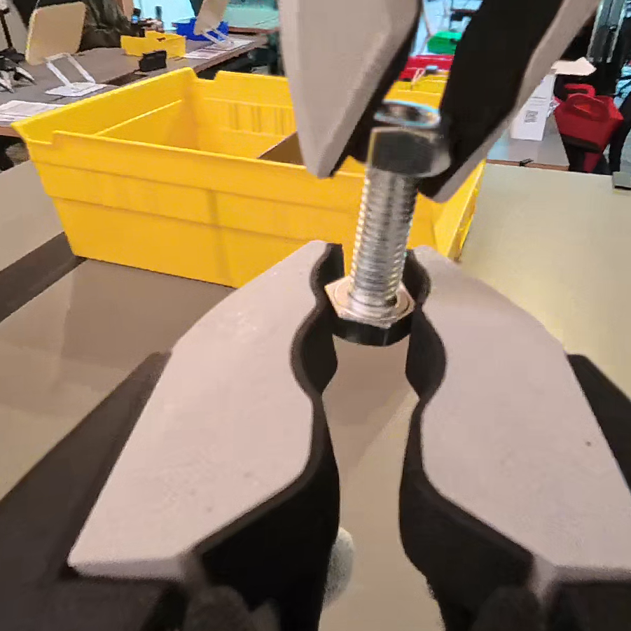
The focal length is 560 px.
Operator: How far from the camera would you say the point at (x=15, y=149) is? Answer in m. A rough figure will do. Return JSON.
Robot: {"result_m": 3.87}
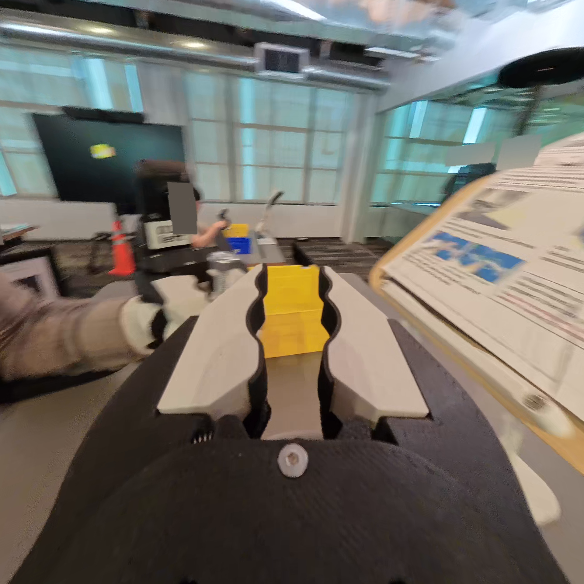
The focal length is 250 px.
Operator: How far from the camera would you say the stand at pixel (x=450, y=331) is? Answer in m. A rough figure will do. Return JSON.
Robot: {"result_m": 0.23}
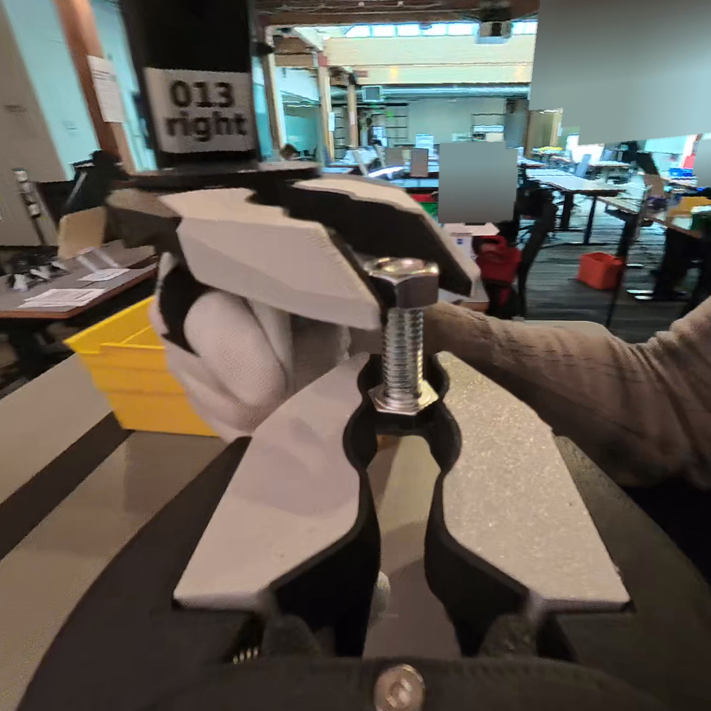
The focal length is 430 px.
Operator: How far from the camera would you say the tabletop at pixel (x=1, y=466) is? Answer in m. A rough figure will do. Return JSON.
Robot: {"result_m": 0.42}
